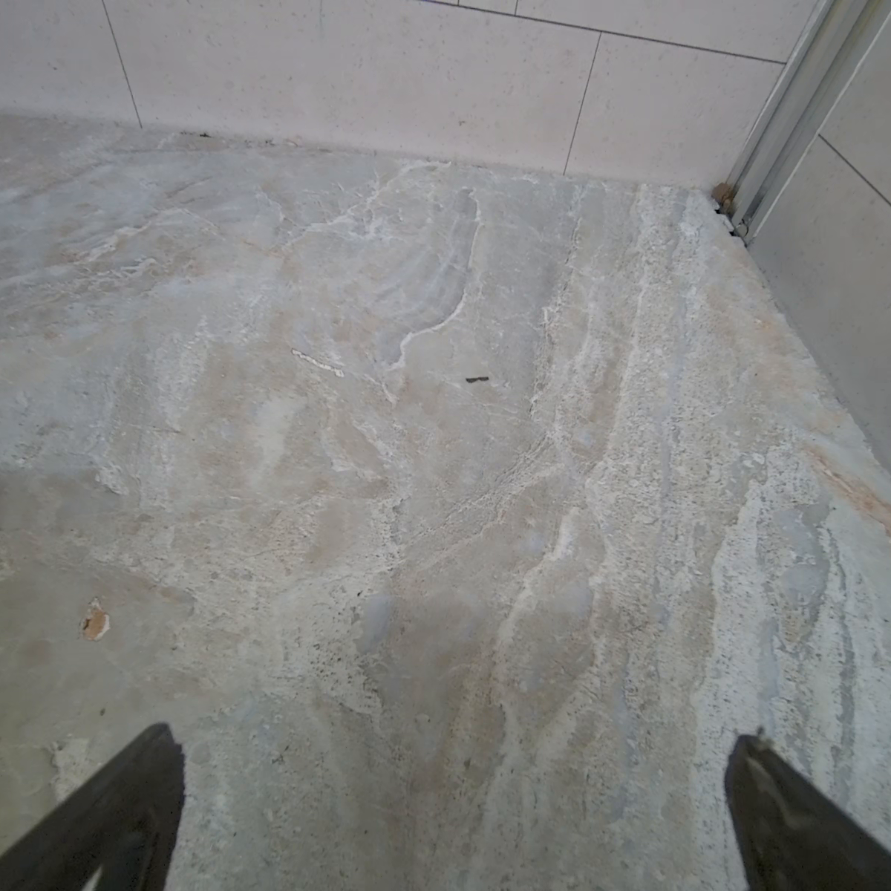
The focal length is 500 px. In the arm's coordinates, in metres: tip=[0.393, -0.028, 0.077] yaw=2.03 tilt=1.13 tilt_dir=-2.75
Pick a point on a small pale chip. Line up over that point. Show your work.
Small pale chip: at (96, 621)
Spot straight below the gripper: (436, 804)
Offset right in the picture ≈ -0.108 m
Offset up in the picture ≈ 0.046 m
Picture right, in the arm's axes = (cos(yaw), sin(yaw)) = (cos(2.03), sin(2.03)) = (-0.443, 0.896)
Picture up, in the arm's axes = (-sin(yaw), cos(yaw)) = (-0.896, -0.443)
Move = offset right · picture right + offset up · picture up = -0.108 · (-0.443, 0.896) + 0.046 · (-0.896, -0.443) = (0.007, -0.117) m
Target = tip + move = (0.393, -0.028) + (0.007, -0.117) = (0.400, -0.145) m
Distance to move = √(0.007² + (-0.117)²) = 0.117 m
Already lined up (within 0.02 m)? 0.117 ≥ 0.02, so no
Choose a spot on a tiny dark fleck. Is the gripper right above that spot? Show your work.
Tiny dark fleck: at (477, 379)
Spot straight below the gripper: (436, 804)
Offset right in the picture ≈ 0.014 m
Offset up in the picture ≈ 0.161 m
Picture right, in the arm's axes = (cos(yaw), sin(yaw)) = (cos(2.03), sin(2.03)) = (-0.443, 0.896)
Picture up, in the arm's axes = (-sin(yaw), cos(yaw)) = (-0.896, -0.443)
Move = offset right · picture right + offset up · picture up = 0.014 · (-0.443, 0.896) + 0.161 · (-0.896, -0.443) = (-0.150, -0.059) m
Target = tip + move = (0.393, -0.028) + (-0.150, -0.059) = (0.243, -0.087) m
Distance to move = √((-0.150)² + (-0.059)²) = 0.161 m
Lined up (within 0.02 m)? 0.161 ≥ 0.02, so no
